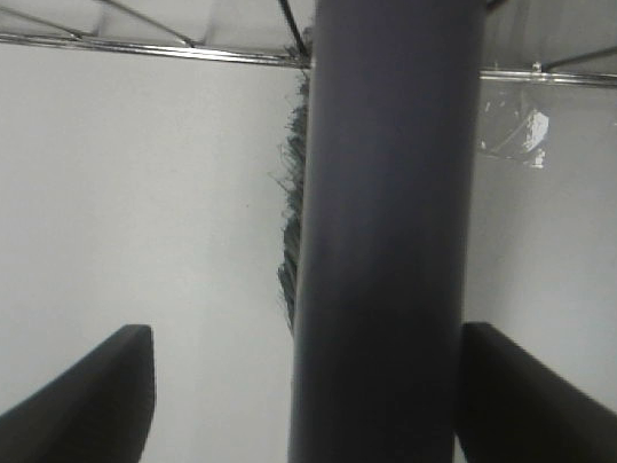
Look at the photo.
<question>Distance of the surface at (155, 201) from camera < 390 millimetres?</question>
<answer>Yep</answer>
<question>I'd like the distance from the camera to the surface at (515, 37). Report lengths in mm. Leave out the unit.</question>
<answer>186</answer>
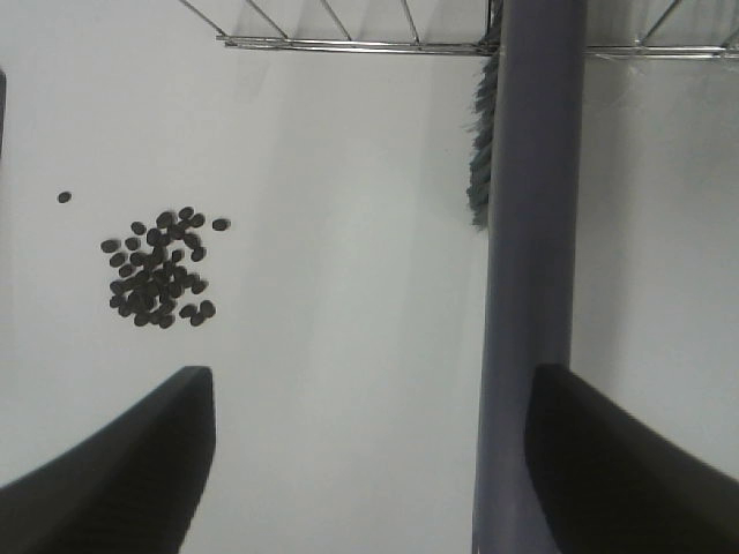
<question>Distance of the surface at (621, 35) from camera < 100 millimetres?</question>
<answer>Nope</answer>
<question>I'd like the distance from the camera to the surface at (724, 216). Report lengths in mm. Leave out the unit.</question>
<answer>291</answer>
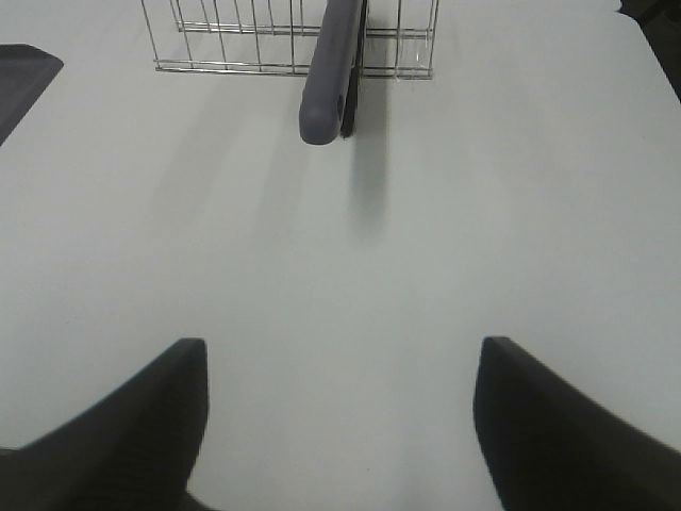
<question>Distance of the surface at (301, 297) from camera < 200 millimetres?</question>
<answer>Nope</answer>
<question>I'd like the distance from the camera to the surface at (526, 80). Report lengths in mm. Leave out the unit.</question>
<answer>571</answer>
